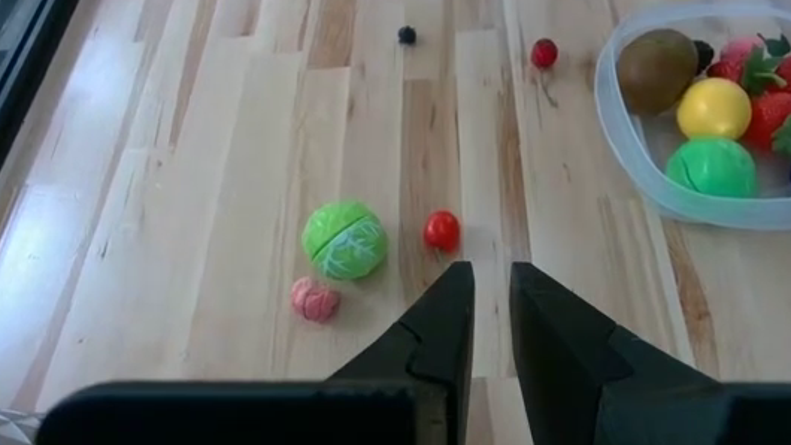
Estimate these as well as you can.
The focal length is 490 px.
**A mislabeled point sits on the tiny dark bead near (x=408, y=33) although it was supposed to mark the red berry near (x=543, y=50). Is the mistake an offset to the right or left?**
Left.

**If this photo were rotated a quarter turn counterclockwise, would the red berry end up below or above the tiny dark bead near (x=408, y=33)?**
Above.

